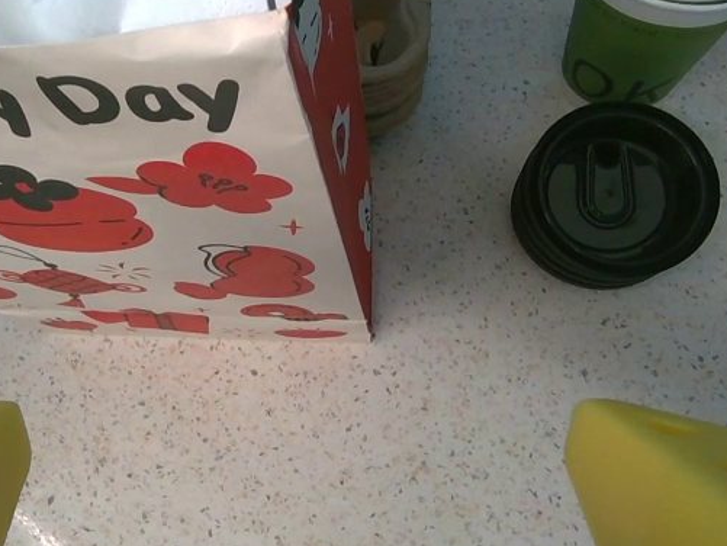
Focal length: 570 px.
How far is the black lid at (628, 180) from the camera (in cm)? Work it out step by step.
Actual size: about 9.7 cm
Edges: (563, 278), (671, 116)
Size in the image = sqrt((671 - 563)^2 + (278 - 116)^2) = 195 px
Depth = focal length * actual size / size in the image = 570 * 9.7 / 195 = 28.4 cm
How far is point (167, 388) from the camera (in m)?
0.339
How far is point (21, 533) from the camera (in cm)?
31.9
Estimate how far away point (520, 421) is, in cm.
29.9
